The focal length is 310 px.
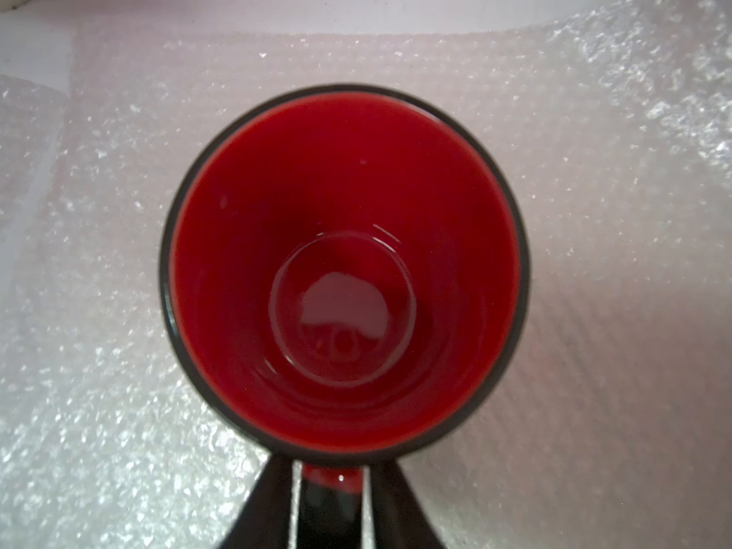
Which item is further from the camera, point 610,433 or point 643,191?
point 643,191

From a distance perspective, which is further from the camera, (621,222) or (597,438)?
(621,222)

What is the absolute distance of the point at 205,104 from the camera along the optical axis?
0.178 m

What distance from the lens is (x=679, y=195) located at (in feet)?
0.597

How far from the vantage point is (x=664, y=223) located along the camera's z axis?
0.178 metres

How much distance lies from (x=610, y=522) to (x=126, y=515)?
0.727 feet

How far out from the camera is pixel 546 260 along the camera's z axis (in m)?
0.171

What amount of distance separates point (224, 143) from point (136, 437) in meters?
0.146

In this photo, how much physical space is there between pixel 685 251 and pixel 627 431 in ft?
0.302

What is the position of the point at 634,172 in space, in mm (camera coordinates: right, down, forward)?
(145, -52, 183)

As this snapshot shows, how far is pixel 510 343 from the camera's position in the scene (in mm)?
72

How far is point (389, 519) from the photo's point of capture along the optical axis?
64 millimetres

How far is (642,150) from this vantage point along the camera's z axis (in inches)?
7.34

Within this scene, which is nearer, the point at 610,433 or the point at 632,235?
the point at 610,433

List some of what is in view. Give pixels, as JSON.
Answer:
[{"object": "red mug", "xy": [346, 285]}]

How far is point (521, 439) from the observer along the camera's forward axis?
0.501ft

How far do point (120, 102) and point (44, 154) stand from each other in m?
0.053

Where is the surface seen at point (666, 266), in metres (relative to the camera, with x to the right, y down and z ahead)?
(0.152, -0.003, 0.173)
